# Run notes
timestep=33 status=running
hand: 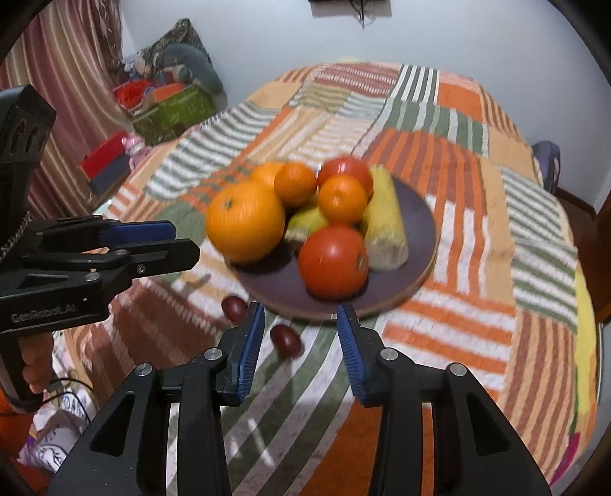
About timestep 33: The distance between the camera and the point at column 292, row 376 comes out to 142mm.
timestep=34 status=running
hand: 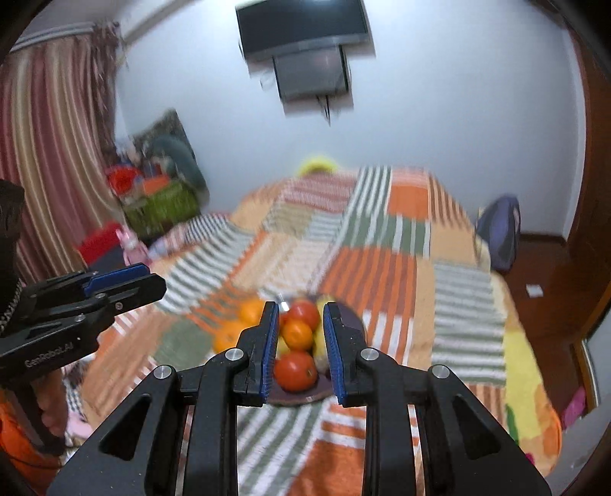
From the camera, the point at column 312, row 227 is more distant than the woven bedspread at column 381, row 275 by 181mm.
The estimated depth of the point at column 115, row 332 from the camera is 368mm.
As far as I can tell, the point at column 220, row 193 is 1684mm from the camera.
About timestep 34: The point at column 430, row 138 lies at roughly 1094mm from the camera.
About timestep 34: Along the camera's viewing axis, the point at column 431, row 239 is 475mm out.
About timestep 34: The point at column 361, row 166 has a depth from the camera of 1324mm.
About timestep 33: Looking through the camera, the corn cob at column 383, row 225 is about 167mm away.
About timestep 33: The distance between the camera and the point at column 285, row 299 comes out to 170mm.
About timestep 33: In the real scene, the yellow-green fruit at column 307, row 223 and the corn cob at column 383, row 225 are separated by 60mm, point to point.
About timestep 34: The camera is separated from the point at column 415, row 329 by 300mm.
